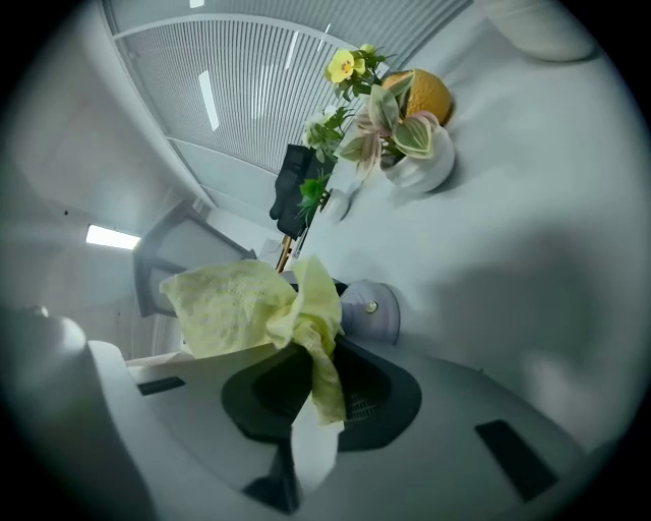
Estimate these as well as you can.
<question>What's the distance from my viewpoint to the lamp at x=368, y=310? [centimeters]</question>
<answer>10.8</answer>
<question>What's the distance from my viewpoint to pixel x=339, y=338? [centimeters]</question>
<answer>7.7</answer>
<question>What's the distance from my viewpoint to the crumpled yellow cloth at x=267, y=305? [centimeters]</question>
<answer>7.4</answer>
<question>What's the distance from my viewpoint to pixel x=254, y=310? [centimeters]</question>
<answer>7.1</answer>
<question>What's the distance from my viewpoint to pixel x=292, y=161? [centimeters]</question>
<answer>85.7</answer>
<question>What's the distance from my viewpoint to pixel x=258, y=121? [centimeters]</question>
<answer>72.5</answer>
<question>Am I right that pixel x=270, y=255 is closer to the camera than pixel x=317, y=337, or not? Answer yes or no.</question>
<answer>no</answer>
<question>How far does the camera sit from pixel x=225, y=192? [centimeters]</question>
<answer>203.7</answer>
